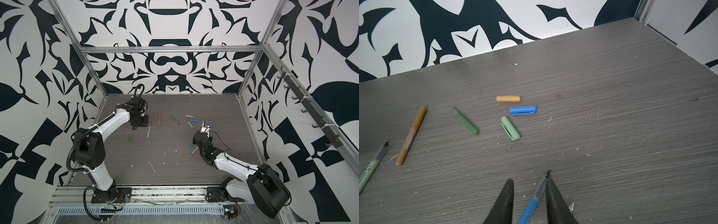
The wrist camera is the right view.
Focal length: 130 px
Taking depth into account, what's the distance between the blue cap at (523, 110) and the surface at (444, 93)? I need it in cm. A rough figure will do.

26 centimeters

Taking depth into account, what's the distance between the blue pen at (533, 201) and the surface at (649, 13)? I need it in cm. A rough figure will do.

63 centimeters

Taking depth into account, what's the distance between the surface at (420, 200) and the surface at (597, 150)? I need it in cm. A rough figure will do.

31 centimeters

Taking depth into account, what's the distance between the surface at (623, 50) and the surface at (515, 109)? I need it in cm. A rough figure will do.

33 centimeters

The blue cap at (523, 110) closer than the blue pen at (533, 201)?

no

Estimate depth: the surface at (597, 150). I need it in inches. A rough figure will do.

8 inches

